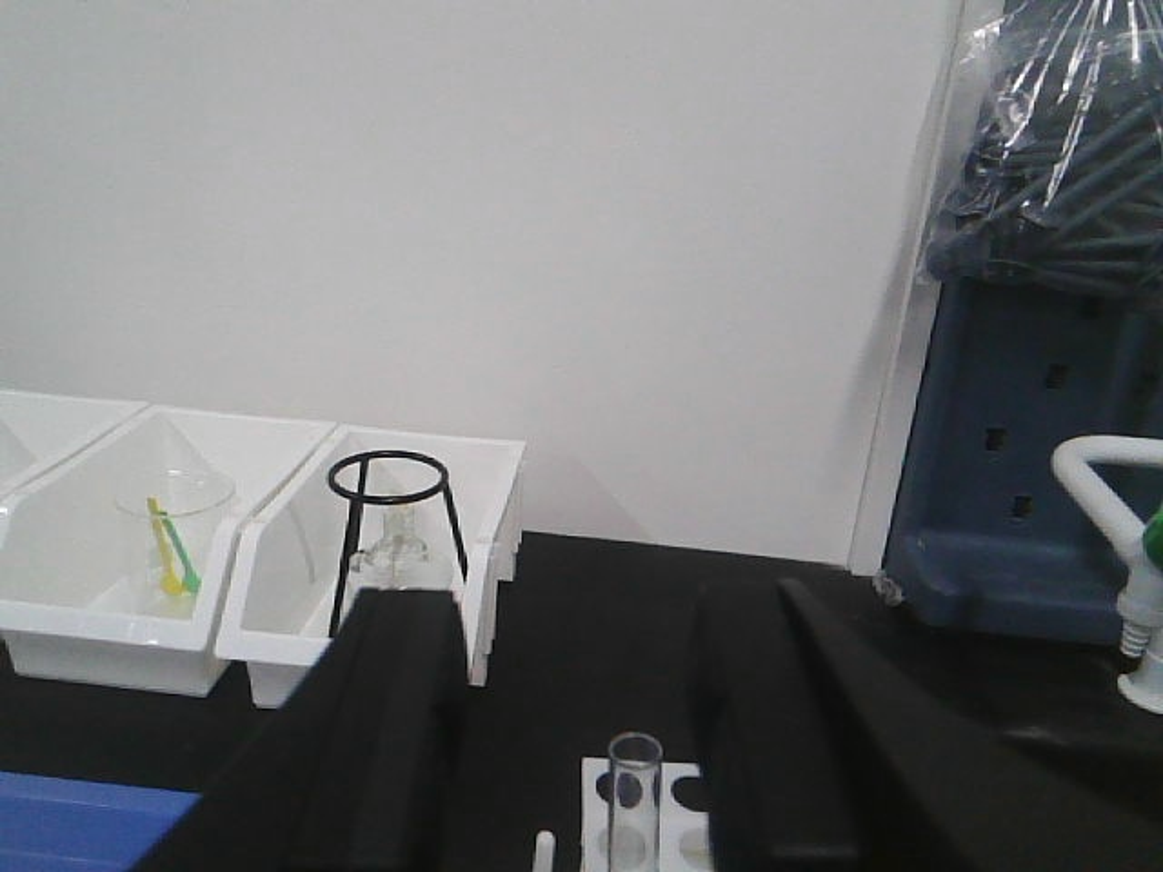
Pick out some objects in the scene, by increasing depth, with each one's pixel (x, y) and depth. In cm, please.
dark blue plastic crate: [46, 823], 45.7 cm
white plastic bin: [68, 611], 54.9 cm
white curved pipe: [1073, 462], 55.7 cm
black ring stand: [357, 500], 57.9 cm
white plastic bin: [278, 604], 59.1 cm
clear plastic bag: [1058, 186], 59.5 cm
clear plastic cup: [169, 516], 59.7 cm
clear glass flask: [400, 558], 62.7 cm
dark blue plastic crate: [984, 535], 74.7 cm

